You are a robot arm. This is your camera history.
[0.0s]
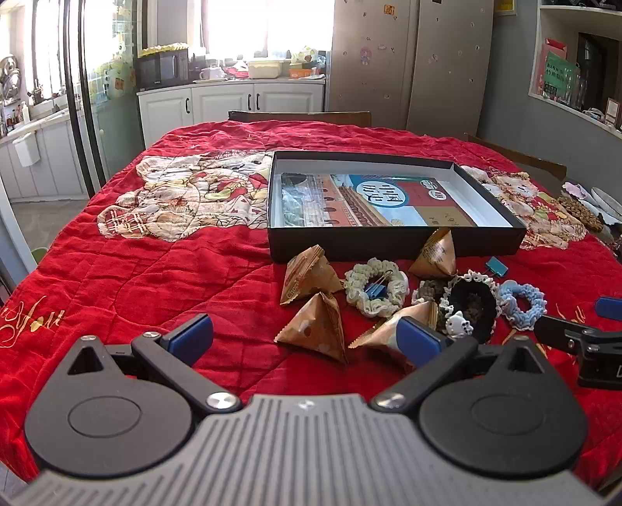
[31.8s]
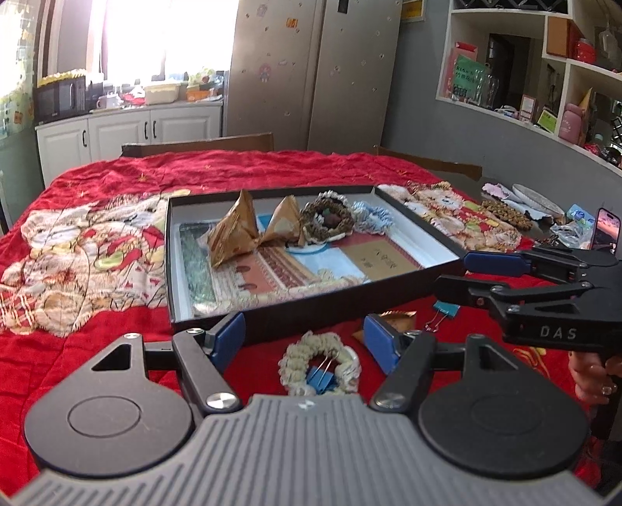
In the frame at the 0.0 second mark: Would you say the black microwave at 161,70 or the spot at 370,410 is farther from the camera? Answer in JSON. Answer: {"result": "black microwave at 161,70"}
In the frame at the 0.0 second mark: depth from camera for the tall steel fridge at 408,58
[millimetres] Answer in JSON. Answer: {"result_mm": 1219}
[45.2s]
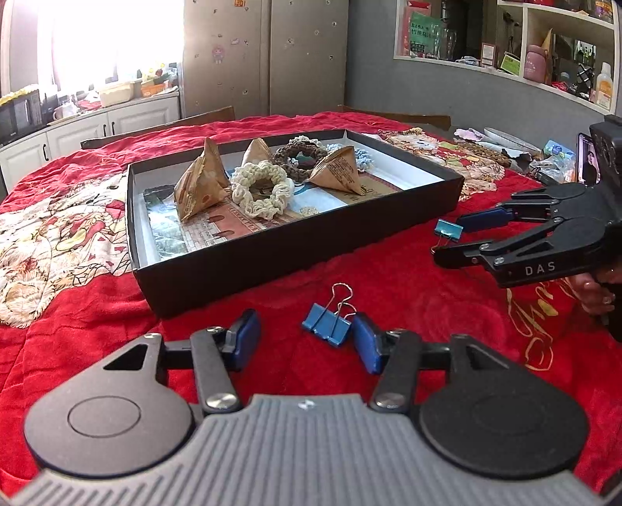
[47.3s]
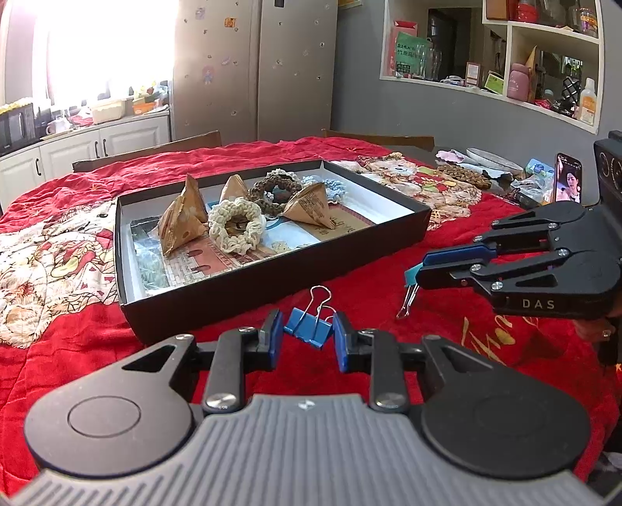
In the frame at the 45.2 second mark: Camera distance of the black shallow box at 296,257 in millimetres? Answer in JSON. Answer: {"result_mm": 196}
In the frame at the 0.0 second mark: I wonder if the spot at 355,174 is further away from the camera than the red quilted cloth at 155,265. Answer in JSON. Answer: {"result": true}
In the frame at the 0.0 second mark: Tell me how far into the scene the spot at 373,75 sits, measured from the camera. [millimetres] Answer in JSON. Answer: {"result_mm": 1293}
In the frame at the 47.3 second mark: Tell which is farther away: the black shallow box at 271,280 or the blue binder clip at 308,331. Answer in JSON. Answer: {"result": "black shallow box"}
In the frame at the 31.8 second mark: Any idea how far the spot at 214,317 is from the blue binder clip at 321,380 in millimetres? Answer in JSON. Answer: {"result_mm": 85}
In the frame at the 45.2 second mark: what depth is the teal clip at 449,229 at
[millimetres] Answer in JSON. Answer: {"result_mm": 251}
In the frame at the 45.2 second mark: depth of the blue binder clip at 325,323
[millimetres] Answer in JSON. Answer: {"result_mm": 159}
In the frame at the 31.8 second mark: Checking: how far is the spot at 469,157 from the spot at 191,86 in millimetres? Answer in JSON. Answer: {"result_mm": 1712}
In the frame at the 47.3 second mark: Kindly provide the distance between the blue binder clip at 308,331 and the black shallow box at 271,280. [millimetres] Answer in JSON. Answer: {"result_mm": 72}
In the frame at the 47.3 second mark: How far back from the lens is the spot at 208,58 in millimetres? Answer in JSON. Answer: {"result_mm": 1136}
